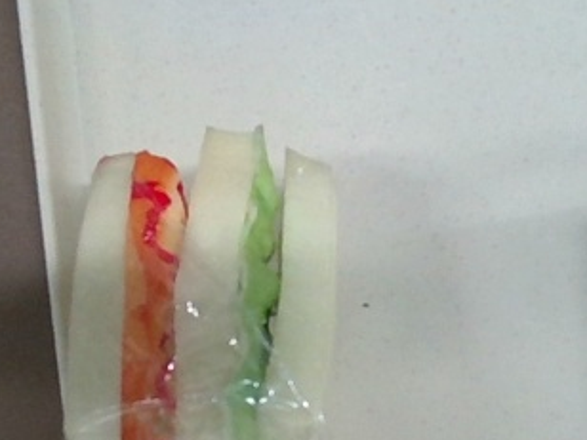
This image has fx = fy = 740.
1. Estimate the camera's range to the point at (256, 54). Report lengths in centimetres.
Around 20.1 centimetres
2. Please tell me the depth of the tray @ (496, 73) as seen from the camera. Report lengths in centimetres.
Around 20.3 centimetres
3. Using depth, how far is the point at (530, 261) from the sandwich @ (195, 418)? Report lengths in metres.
Around 0.121 metres
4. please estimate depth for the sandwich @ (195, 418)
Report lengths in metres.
Around 0.116 metres
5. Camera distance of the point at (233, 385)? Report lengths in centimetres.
Around 12.1 centimetres
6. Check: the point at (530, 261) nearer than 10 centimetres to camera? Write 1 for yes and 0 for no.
0
